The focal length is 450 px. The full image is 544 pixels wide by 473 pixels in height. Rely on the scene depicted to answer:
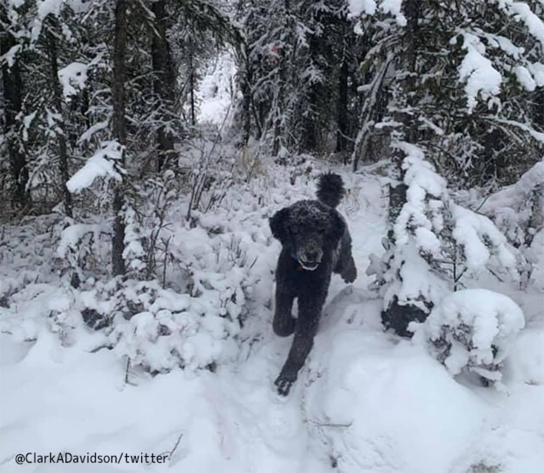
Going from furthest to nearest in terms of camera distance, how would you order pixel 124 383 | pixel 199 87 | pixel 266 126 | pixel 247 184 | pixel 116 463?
pixel 199 87 > pixel 266 126 > pixel 247 184 > pixel 124 383 > pixel 116 463

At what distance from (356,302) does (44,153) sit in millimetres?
3558

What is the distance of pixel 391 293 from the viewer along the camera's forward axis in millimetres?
3807

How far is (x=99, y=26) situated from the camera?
165 inches

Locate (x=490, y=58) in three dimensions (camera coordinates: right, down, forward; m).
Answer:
(1.90, -1.55, 3.88)

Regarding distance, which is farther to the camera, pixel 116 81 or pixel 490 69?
pixel 116 81

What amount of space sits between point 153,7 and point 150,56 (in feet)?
8.94

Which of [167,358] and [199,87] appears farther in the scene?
[199,87]

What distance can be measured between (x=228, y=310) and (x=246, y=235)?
1.72 m

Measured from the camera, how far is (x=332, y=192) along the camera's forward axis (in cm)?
521

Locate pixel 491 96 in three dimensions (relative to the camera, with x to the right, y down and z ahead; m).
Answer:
(1.60, -1.02, 3.26)

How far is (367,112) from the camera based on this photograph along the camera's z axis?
4.71m

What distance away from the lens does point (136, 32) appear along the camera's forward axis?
414 cm

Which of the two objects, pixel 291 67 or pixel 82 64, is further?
pixel 291 67

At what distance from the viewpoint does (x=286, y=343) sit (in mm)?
4480

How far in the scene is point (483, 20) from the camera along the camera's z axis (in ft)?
12.5

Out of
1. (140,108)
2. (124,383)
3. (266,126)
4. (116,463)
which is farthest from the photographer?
(266,126)

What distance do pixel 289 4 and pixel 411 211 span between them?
9513mm

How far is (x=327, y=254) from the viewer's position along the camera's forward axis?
4379 mm

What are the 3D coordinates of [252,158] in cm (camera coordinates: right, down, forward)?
(-41, -162, 926)

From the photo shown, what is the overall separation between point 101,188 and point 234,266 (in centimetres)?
166

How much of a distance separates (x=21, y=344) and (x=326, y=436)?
2505mm

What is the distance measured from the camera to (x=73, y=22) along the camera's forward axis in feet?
13.8
